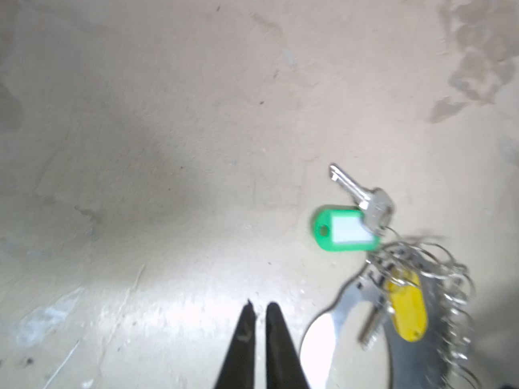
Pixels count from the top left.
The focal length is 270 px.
> If the screen darkens row by row starting at the bottom, which of the green-tagged key @ (341,233) or the yellow tag @ (410,316) goes dark first?
the yellow tag
> Calling sorted(objects, key=lambda o: o.y) on pixel coordinates with y pointing down, which is last, the green-tagged key @ (341,233) or the yellow tag @ (410,316)?
the yellow tag
